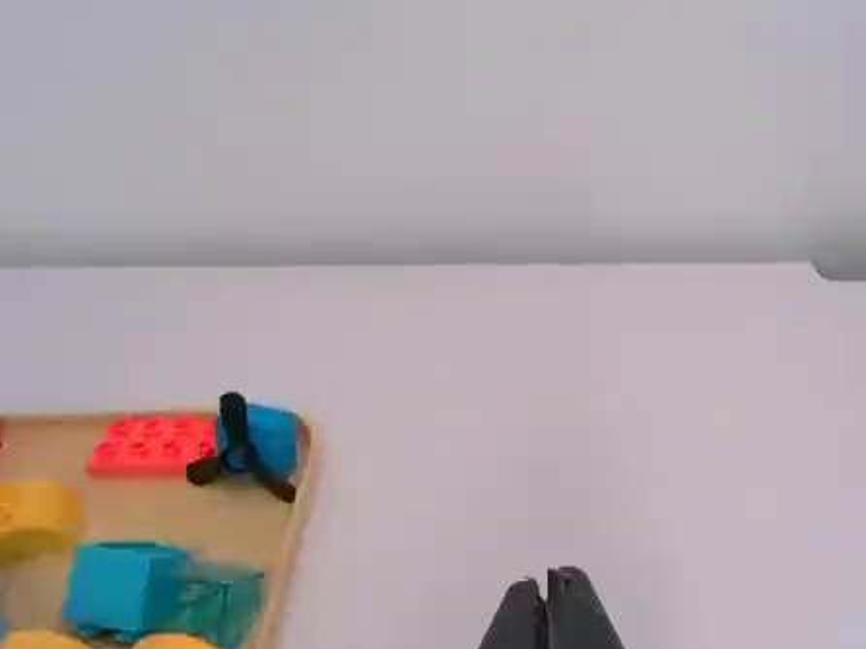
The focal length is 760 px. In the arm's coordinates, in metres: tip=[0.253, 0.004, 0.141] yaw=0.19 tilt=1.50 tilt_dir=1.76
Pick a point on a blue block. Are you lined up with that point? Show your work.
Blue block: at (270, 434)
Going straight down, the gripper lands: below the image
Error right in the image ≈ -0.130 m
Error up in the image ≈ 0.223 m
Image right, in the arm's axes = (cos(yaw), sin(yaw)) = (cos(0.19), sin(0.19)) = (0.982, 0.189)
Image up, in the arm's axes = (-sin(yaw), cos(yaw)) = (-0.189, 0.982)
Move = error right × image right + error up × image up = -0.130 × (0.982, 0.189) + 0.223 × (-0.189, 0.982) = (-0.170, 0.194) m
Goal = tip + move = (0.253, 0.004) + (-0.170, 0.194) = (0.083, 0.198) m
Length of the move = √((-0.170)² + 0.194²) = 0.258 m
Lined up (within 0.02 m)? 0.258 ≥ 0.02, so no
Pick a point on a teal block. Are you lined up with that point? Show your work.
Teal block: at (121, 585)
Going straight down, the gripper lands: below the image
Error right in the image ≈ -0.164 m
Error up in the image ≈ 0.137 m
Image right, in the arm's axes = (cos(yaw), sin(yaw)) = (cos(0.19), sin(0.19)) = (0.982, 0.189)
Image up, in the arm's axes = (-sin(yaw), cos(yaw)) = (-0.189, 0.982)
Move = error right × image right + error up × image up = -0.164 × (0.982, 0.189) + 0.137 × (-0.189, 0.982) = (-0.187, 0.104) m
Goal = tip + move = (0.253, 0.004) + (-0.187, 0.104) = (0.066, 0.108) m
Length of the move = √((-0.187)² + 0.104²) = 0.214 m
Lined up (within 0.02 m)? 0.214 ≥ 0.02, so no
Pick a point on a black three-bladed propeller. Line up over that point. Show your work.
Black three-bladed propeller: at (237, 453)
Going straight down, the gripper lands: below the image
Error right in the image ≈ -0.145 m
Error up in the image ≈ 0.215 m
Image right, in the arm's axes = (cos(yaw), sin(yaw)) = (cos(0.19), sin(0.19)) = (0.982, 0.189)
Image up, in the arm's axes = (-sin(yaw), cos(yaw)) = (-0.189, 0.982)
Move = error right × image right + error up × image up = -0.145 × (0.982, 0.189) + 0.215 × (-0.189, 0.982) = (-0.183, 0.184) m
Goal = tip + move = (0.253, 0.004) + (-0.183, 0.184) = (0.070, 0.188) m
Length of the move = √((-0.183)² + 0.184²) = 0.260 m
Lined up already (within 0.02 m)? 0.260 ≥ 0.02, so no
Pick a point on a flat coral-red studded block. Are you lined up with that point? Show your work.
Flat coral-red studded block: at (154, 445)
Going straight down, the gripper lands: below the image
Error right in the image ≈ -0.196 m
Error up in the image ≈ 0.234 m
Image right, in the arm's axes = (cos(yaw), sin(yaw)) = (cos(0.19), sin(0.19)) = (0.982, 0.189)
Image up, in the arm's axes = (-sin(yaw), cos(yaw)) = (-0.189, 0.982)
Move = error right × image right + error up × image up = -0.196 × (0.982, 0.189) + 0.234 × (-0.189, 0.982) = (-0.237, 0.193) m
Goal = tip + move = (0.253, 0.004) + (-0.237, 0.193) = (0.016, 0.197) m
Length of the move = √((-0.237)² + 0.193²) = 0.306 m
Lined up (within 0.02 m)? 0.306 ≥ 0.02, so no
